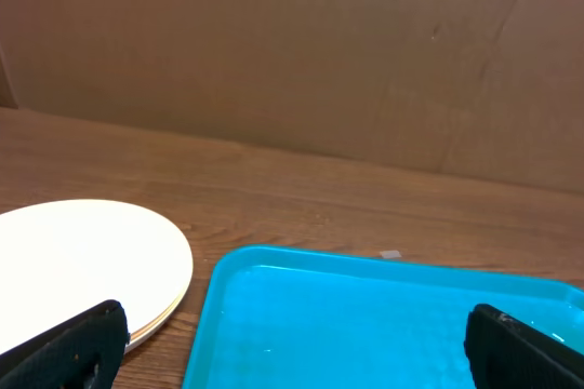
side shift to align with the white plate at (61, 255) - left 203 mm
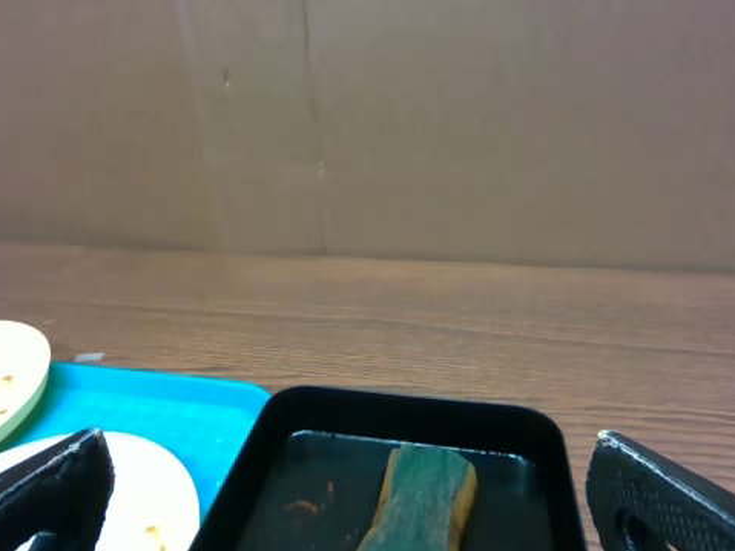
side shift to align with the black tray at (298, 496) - left 31 mm
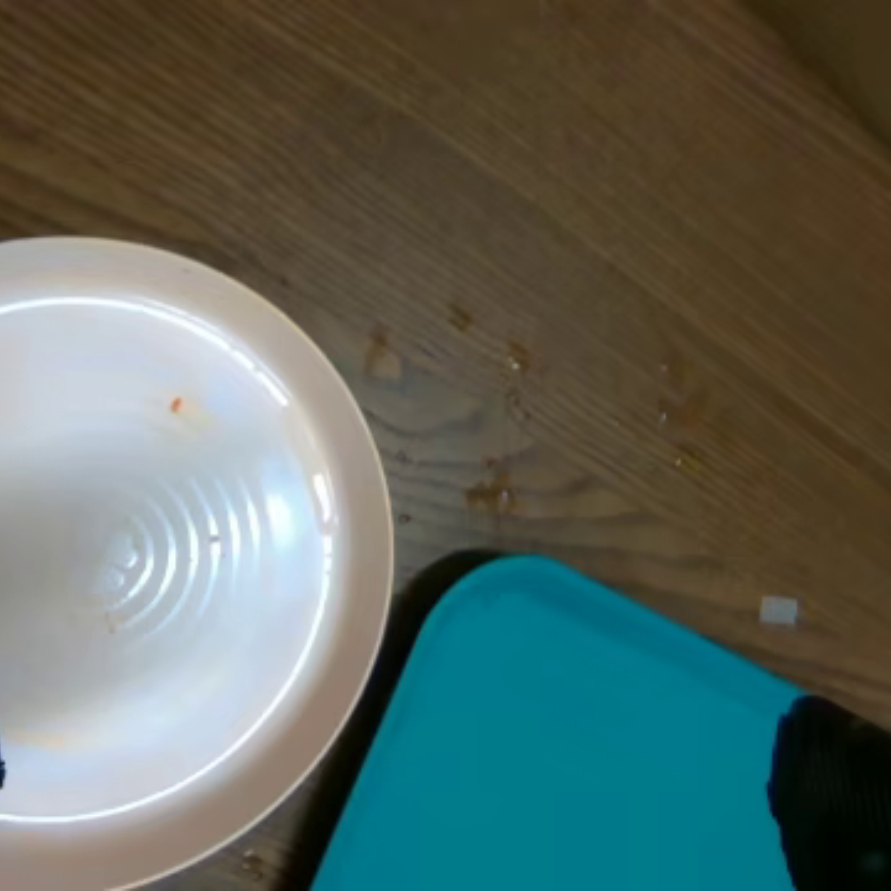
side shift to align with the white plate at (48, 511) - left 100 mm
